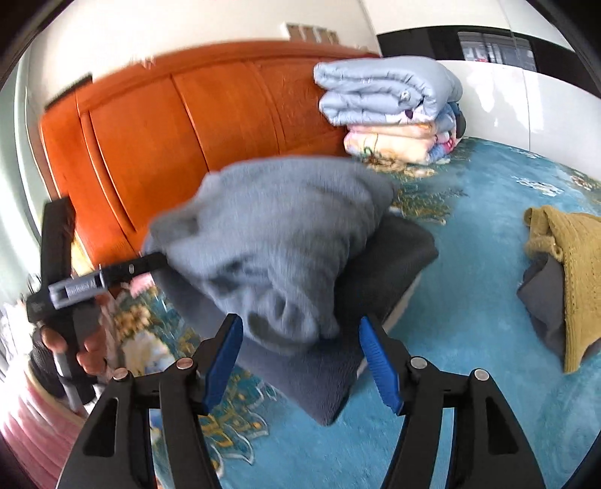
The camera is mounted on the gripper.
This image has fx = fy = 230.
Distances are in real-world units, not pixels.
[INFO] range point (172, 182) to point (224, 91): 305 millimetres.
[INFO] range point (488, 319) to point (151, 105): 809 millimetres.
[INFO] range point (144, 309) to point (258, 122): 599 millimetres.
